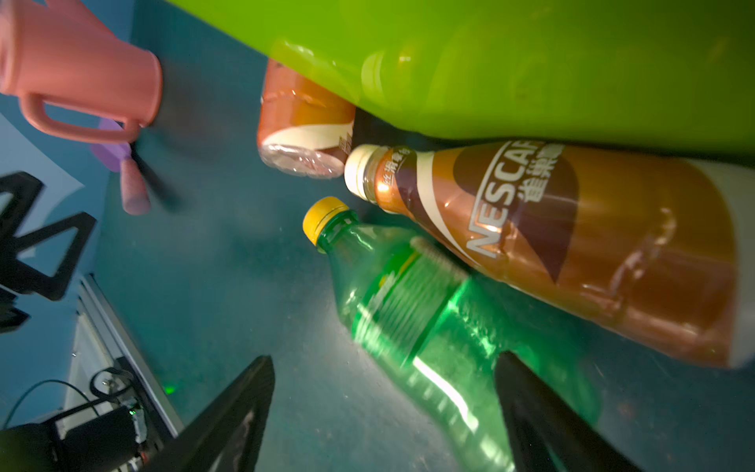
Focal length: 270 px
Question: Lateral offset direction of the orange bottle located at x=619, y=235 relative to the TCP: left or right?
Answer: right

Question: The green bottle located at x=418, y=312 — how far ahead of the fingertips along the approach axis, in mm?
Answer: 19 millimeters

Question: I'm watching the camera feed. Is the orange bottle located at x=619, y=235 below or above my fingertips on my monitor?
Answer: above

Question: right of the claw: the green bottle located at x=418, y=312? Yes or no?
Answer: yes

